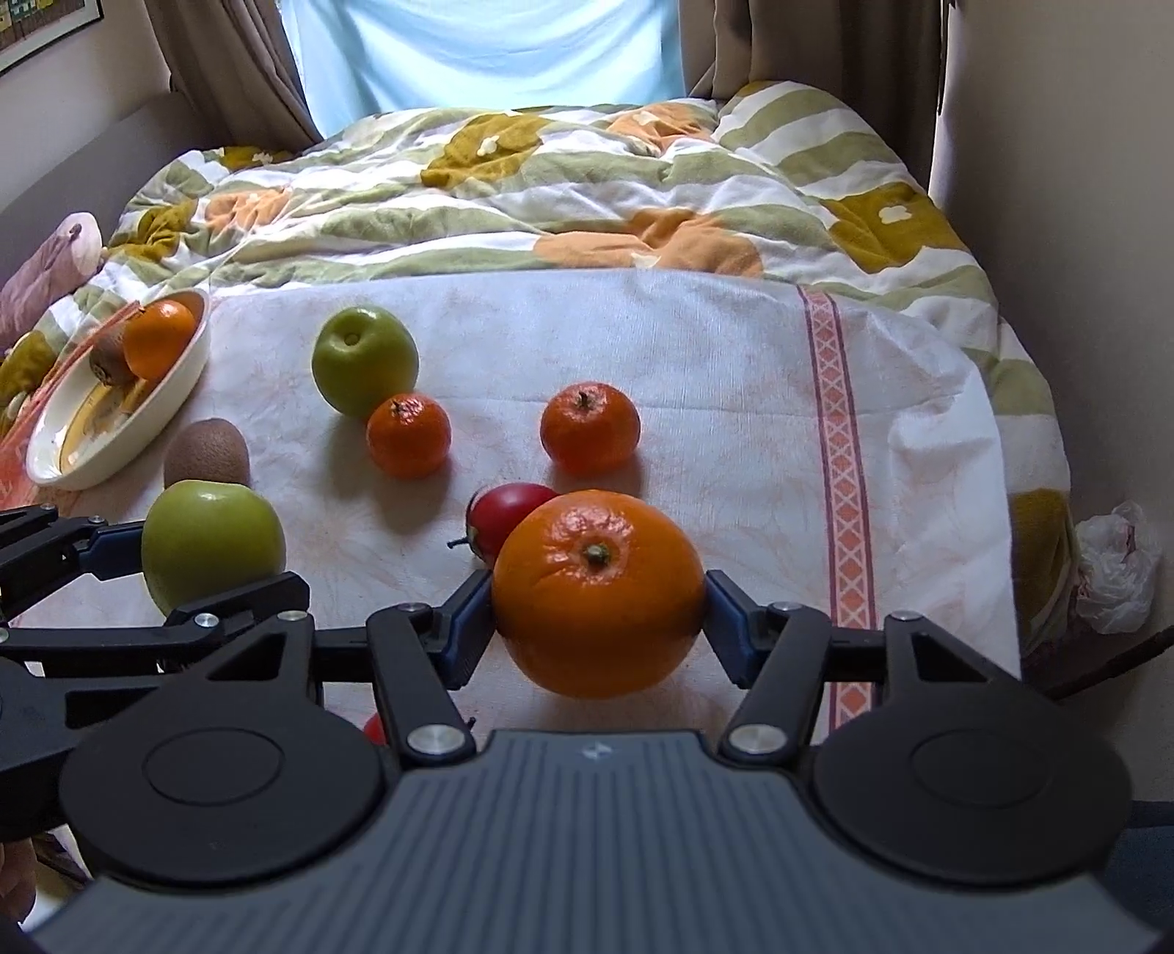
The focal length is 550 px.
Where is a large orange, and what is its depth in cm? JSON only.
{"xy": [596, 581], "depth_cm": 11.5}
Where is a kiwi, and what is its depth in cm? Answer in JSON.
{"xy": [210, 448], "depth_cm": 21.7}
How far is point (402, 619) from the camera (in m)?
0.10
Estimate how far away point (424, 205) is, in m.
0.80
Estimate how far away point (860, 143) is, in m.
0.75
